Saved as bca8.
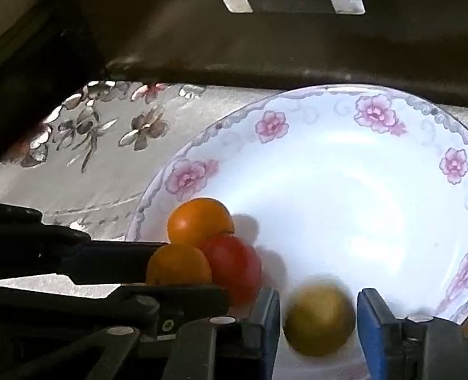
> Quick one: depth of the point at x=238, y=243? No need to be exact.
214 millimetres
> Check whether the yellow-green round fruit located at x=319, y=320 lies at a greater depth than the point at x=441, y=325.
yes
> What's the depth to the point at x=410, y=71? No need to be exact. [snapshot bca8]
255 millimetres
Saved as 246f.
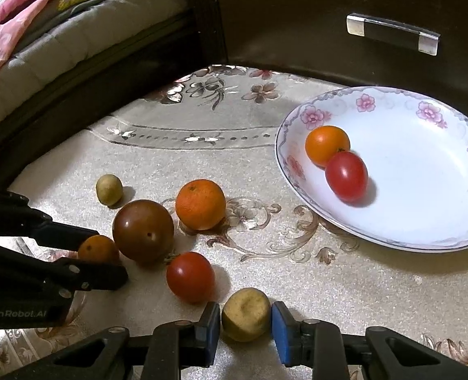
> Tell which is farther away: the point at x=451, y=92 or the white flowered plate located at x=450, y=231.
the point at x=451, y=92
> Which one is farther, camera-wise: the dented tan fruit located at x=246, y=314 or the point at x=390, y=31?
the point at x=390, y=31
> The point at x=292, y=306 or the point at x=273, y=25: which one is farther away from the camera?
the point at x=273, y=25
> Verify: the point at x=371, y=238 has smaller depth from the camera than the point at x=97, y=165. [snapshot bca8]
yes
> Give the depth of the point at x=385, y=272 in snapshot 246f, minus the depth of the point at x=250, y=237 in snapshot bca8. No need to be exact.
-85 millimetres
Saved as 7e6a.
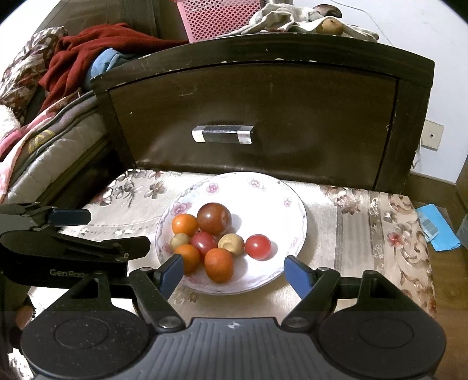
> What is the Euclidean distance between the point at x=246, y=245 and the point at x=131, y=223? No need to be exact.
198 millimetres
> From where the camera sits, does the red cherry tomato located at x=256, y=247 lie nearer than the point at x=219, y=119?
yes
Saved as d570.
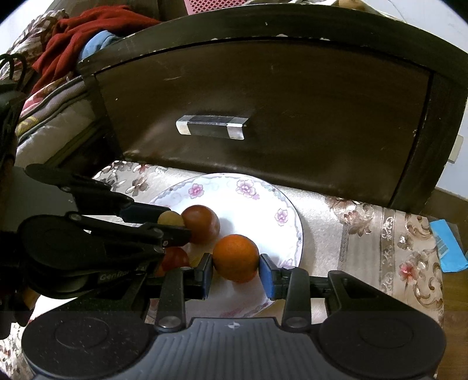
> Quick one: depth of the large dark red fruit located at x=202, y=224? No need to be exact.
203 millimetres
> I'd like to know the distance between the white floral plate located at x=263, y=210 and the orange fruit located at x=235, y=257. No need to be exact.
109 millimetres
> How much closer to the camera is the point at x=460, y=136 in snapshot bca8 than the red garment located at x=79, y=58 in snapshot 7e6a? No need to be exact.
95 millimetres
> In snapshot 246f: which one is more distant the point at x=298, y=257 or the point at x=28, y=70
the point at x=28, y=70
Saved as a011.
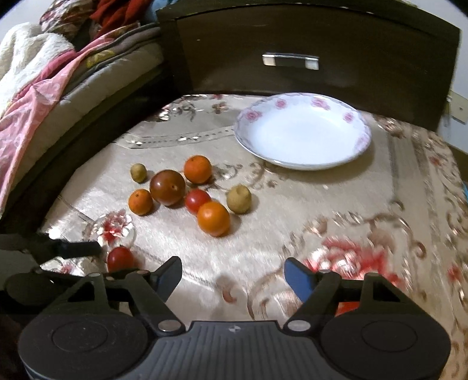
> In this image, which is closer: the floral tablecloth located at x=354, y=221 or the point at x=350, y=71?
the floral tablecloth located at x=354, y=221
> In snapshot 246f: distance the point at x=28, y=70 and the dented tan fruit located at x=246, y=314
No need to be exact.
327 millimetres
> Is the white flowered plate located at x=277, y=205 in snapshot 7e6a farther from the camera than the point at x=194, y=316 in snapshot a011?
yes
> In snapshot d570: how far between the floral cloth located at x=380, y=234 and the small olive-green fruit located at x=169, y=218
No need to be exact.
221 millimetres
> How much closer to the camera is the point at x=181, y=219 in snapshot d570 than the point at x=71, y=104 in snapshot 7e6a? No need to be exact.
114 millimetres
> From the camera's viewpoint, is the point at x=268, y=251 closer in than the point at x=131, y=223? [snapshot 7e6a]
yes
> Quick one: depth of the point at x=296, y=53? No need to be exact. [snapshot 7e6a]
188 millimetres
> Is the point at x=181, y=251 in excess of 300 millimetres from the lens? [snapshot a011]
no
